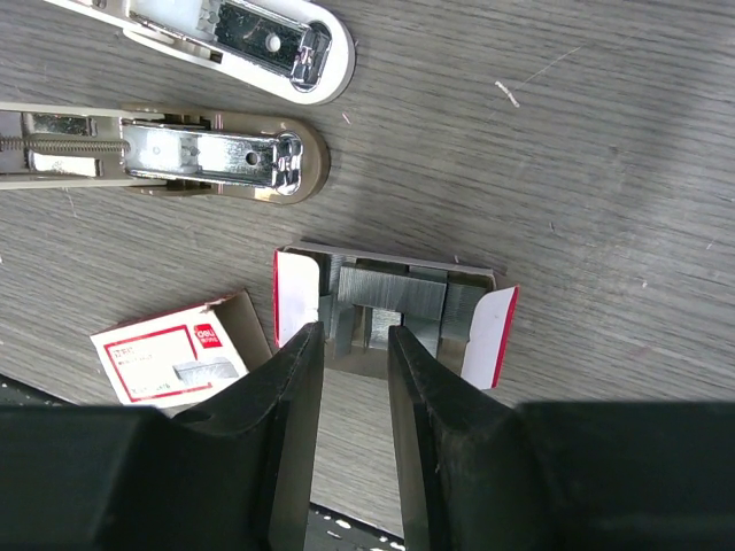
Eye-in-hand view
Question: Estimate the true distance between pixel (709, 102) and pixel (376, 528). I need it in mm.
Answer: Just about 191 mm.

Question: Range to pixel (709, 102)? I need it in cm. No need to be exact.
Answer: It's roughly 12 cm from the lens.

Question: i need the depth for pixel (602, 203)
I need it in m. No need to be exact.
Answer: It's about 0.13 m away.

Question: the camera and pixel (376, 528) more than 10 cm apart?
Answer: yes

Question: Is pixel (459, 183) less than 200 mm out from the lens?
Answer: yes

